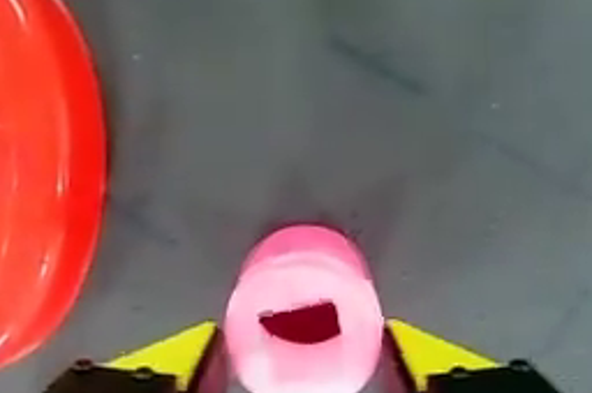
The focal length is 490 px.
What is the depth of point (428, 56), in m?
0.15
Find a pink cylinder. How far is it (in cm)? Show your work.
Pixel: (304, 317)
Endpoints: (225, 317), (382, 317)
Apparent size = 382 − 225 = 157 px
Real size ≈ 3.4 cm
Distance from the camera = focal length × real size ÷ apparent size = 490 × 3.4 ÷ 157 = 10.6 cm
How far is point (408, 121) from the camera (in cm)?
15.2
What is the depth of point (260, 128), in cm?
15.1
